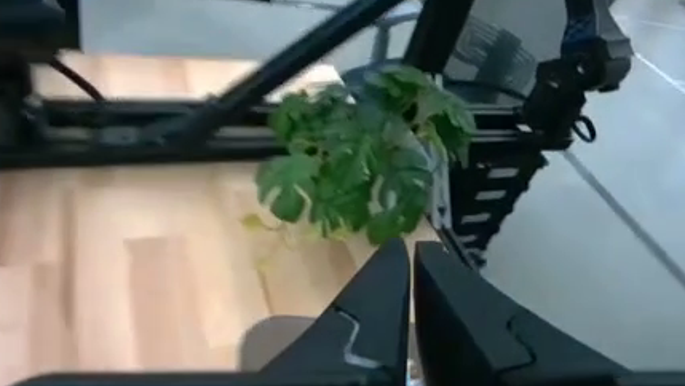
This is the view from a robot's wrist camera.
Please tell me the depth of the small green plant seen at (360, 168) as seen from the camera.
A: 41 cm
B: 78 cm
Answer: A
What's the z-distance of point (170, 13) from the camera?
A: 109 cm
B: 26 cm
C: 53 cm
D: 226 cm
Answer: D
Need depth of point (344, 356) from the camera.
A: 6 cm
B: 11 cm
Answer: A
Of point (56, 168) and point (644, 19), which has the smaller depth?
A: point (644, 19)
B: point (56, 168)
Answer: B
How far does point (56, 168) sit from the small green plant seen at (360, 168)?
A: 25 cm
B: 43 cm
Answer: A
Which is more close to camera, point (339, 345) or point (684, 299)?
A: point (339, 345)
B: point (684, 299)
Answer: A
